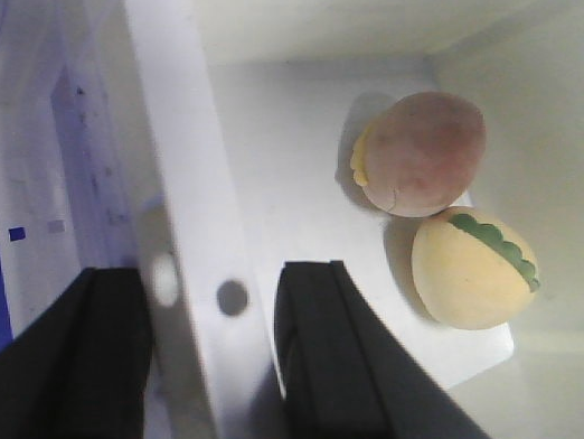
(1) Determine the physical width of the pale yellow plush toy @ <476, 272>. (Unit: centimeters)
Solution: 7.1
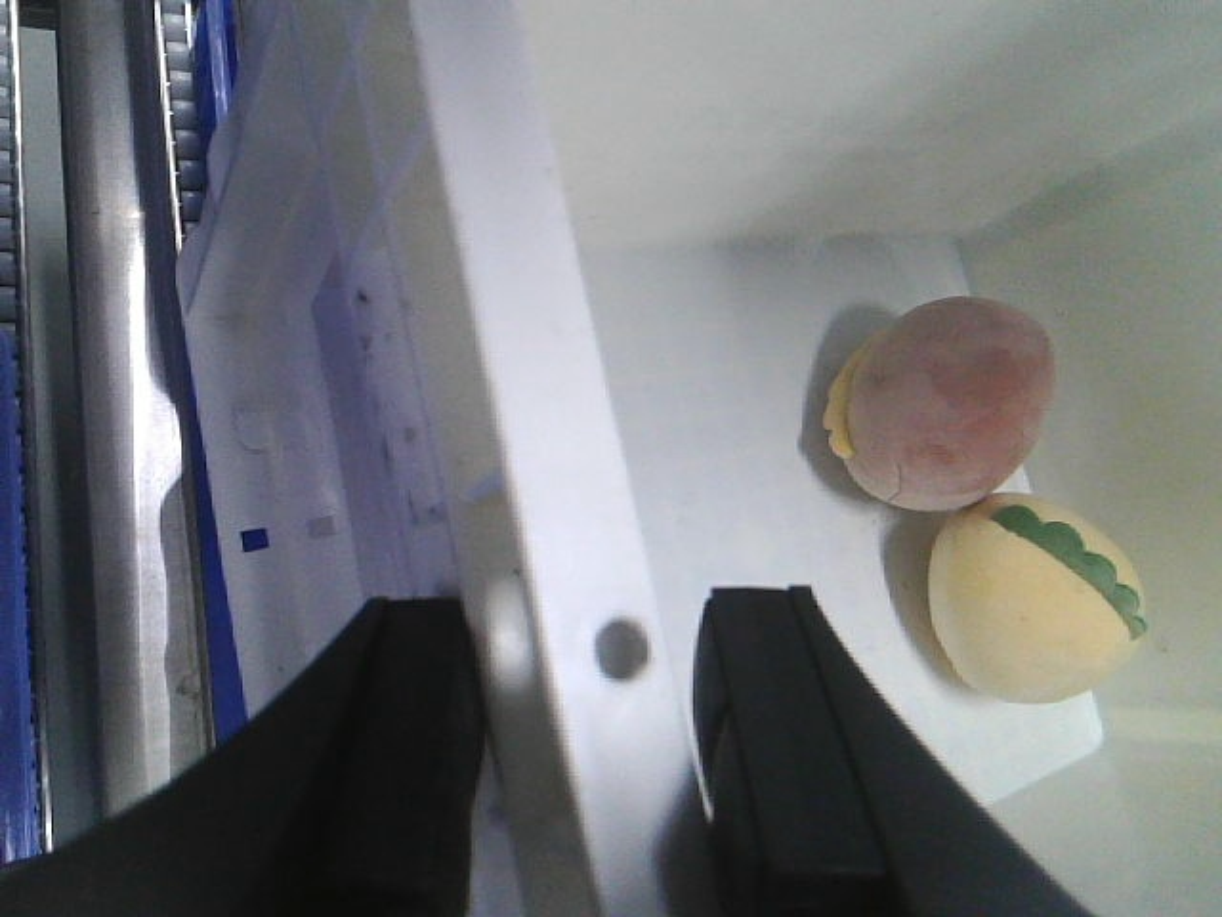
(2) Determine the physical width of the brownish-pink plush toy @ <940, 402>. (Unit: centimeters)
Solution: 8.9
